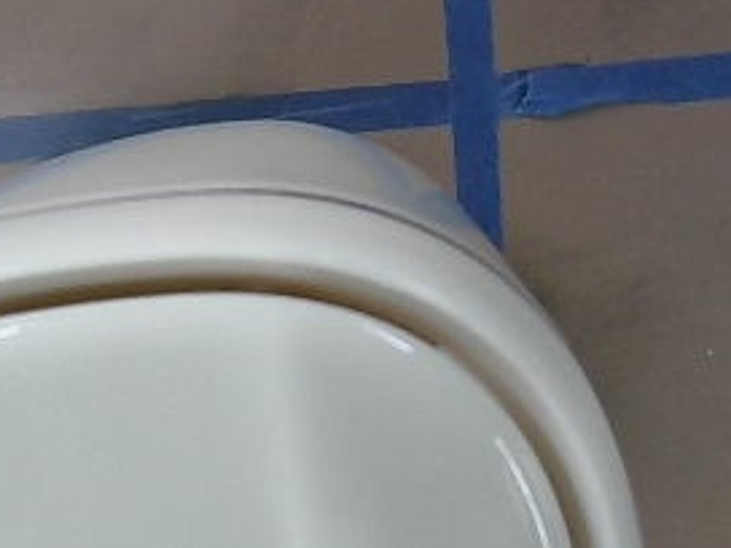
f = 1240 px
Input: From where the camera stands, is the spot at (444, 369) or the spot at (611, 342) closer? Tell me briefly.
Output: It's the spot at (444, 369).
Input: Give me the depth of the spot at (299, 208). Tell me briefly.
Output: The spot at (299, 208) sits about 14.7 cm away.
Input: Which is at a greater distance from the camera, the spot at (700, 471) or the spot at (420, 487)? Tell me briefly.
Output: The spot at (700, 471) is the more distant one.
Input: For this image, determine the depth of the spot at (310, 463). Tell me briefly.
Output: That's 14.6 cm.
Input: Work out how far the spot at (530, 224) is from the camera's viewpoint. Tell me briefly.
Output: Maybe 27.8 cm.
